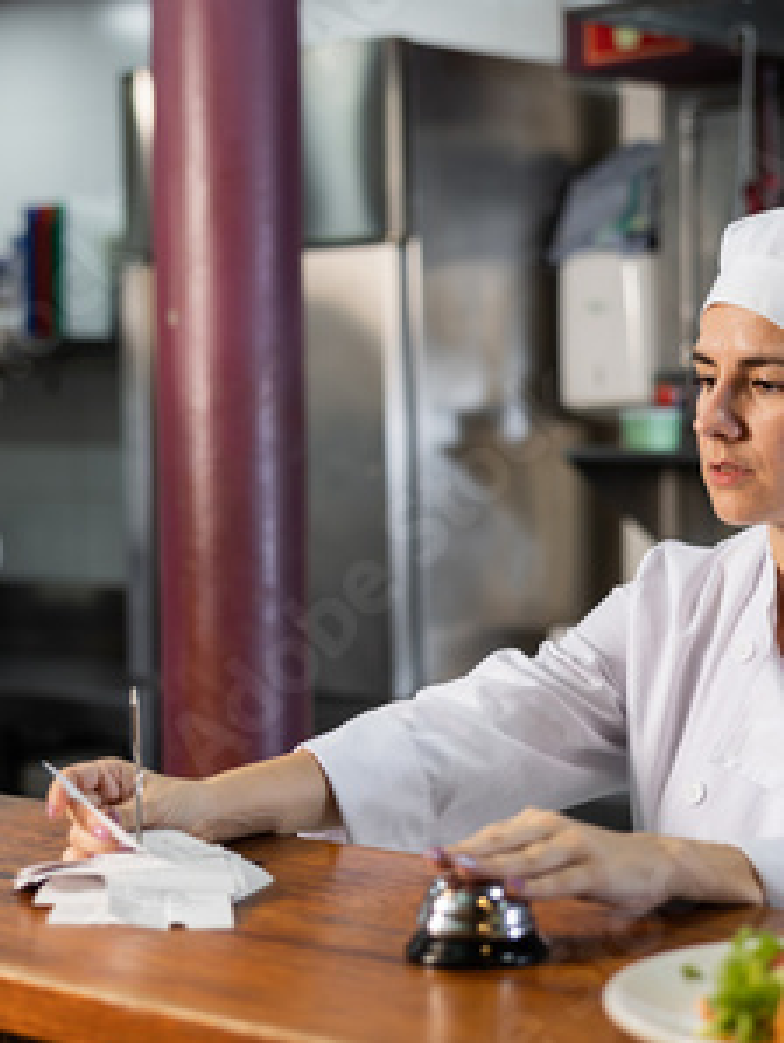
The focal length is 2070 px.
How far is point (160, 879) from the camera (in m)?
1.812
